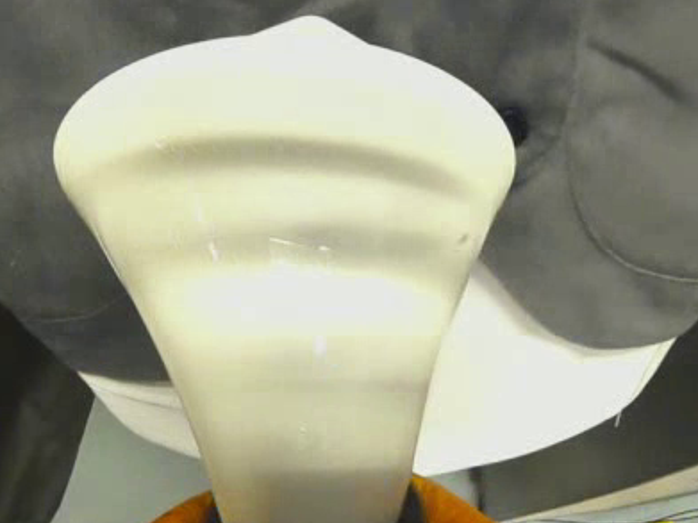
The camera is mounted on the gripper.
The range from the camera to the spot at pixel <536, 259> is 21.0 cm.
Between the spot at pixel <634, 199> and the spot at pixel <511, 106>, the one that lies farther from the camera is the spot at pixel <634, 199>.
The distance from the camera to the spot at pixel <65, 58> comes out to 13.5 cm.
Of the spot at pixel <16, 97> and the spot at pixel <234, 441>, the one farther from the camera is the spot at pixel <16, 97>.
